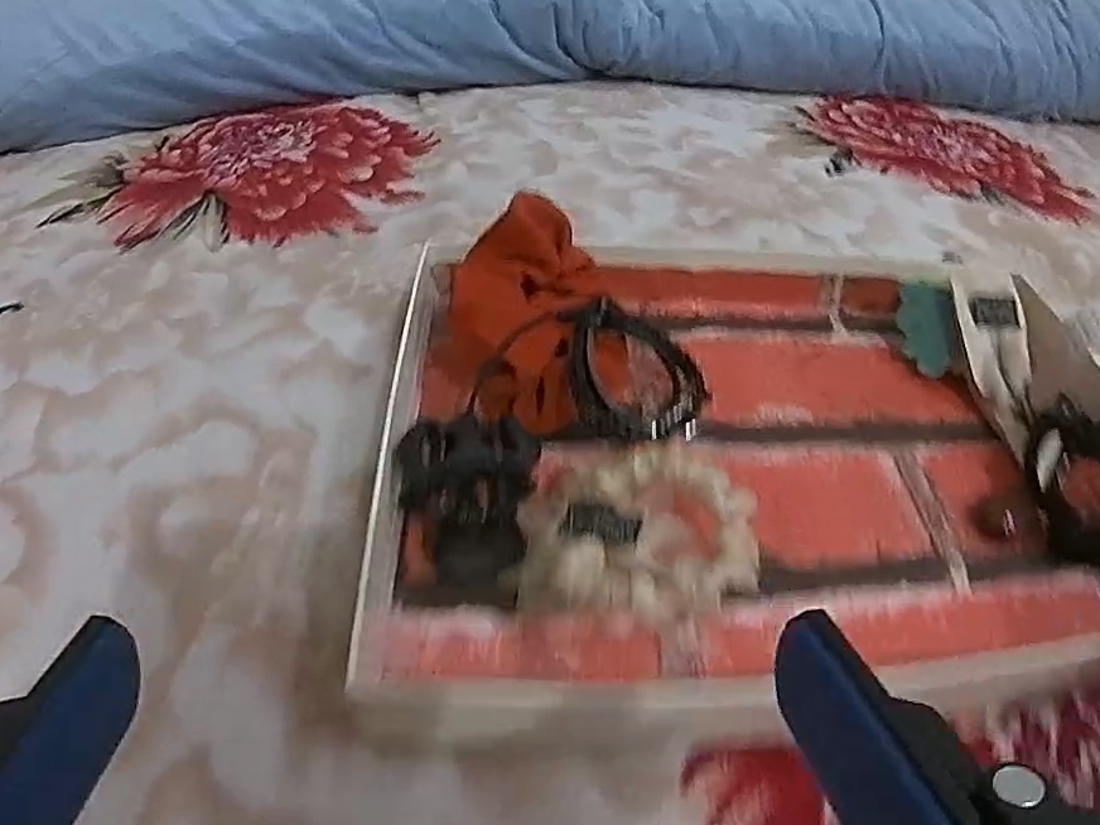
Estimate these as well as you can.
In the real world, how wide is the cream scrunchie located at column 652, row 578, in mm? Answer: roughly 74 millimeters
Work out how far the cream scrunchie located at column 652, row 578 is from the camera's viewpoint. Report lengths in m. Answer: roughly 0.22 meters
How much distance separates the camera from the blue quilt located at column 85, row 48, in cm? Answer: roughly 62 centimeters
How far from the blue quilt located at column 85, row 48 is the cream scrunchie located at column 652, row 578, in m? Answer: roughly 0.68 meters
